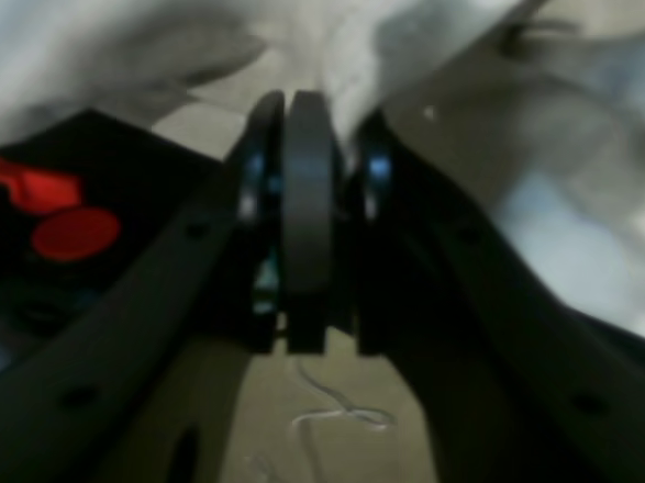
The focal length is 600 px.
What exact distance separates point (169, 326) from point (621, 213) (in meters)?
0.082

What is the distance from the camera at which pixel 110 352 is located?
65 mm

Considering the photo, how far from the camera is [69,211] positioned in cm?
16.9

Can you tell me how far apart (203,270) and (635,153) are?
0.248 feet

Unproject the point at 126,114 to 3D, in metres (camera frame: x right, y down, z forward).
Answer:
(-0.053, -0.034, 0.160)

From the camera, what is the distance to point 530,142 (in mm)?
114

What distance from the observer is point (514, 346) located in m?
0.065

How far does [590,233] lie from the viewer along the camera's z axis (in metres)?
0.113

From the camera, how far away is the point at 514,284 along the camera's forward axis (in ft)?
0.240

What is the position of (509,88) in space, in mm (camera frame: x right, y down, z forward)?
(36, -30, 113)

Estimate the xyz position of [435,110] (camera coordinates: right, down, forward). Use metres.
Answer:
(0.024, -0.027, 0.123)

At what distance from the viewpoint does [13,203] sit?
0.578ft

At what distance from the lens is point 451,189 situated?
0.090m

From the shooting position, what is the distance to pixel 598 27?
0.099 meters

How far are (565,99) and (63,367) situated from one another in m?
0.092
